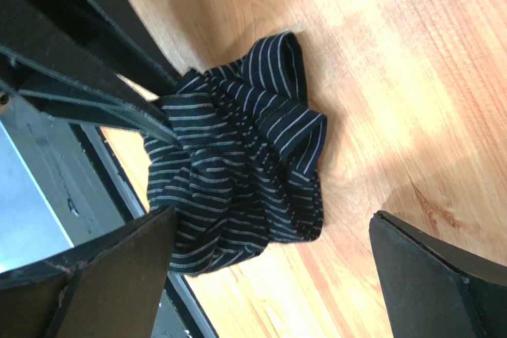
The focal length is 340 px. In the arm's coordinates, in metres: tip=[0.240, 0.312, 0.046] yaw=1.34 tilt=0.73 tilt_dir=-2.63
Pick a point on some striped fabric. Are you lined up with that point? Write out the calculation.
Striped fabric: pixel (236, 176)
Spot straight below the gripper: (284, 206)
Offset right in the image: about -0.019 m
Offset up in the image: about 0.015 m
Image right, in the arm's axes = (cos(yaw), sin(yaw)) = (cos(1.34), sin(1.34)) = (0.229, 0.973)
Image up, in the arm's axes = (-sin(yaw), cos(yaw)) = (-0.973, 0.229)
Move = offset right * image right + offset up * image up = -0.019 * (0.229, 0.973) + 0.015 * (-0.973, 0.229) = (-0.019, -0.015) m
Goal = tip + move = (0.240, 0.312) + (-0.019, -0.015) = (0.221, 0.297) m
Length of the move = sqrt((-0.019)^2 + (-0.015)^2) = 0.024 m
Lined up (within 0.02 m)? 0.024 >= 0.02, so no
